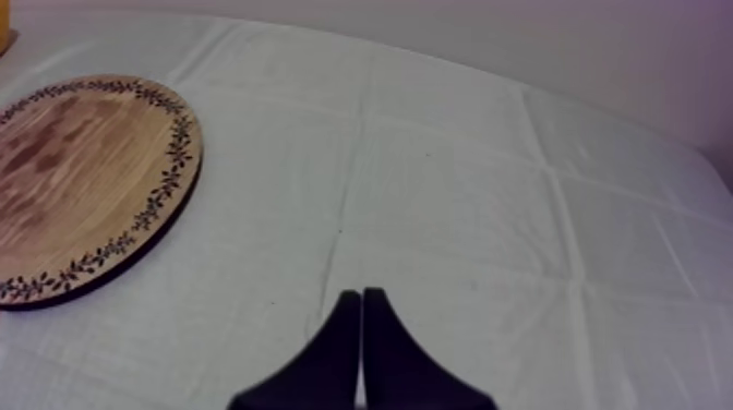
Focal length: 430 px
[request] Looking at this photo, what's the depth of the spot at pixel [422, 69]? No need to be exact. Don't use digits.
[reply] fifty-seven centimetres
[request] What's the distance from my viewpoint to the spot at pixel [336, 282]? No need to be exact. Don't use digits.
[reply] thirty-one centimetres
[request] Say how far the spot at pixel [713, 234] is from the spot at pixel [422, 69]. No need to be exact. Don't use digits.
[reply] fifty centimetres
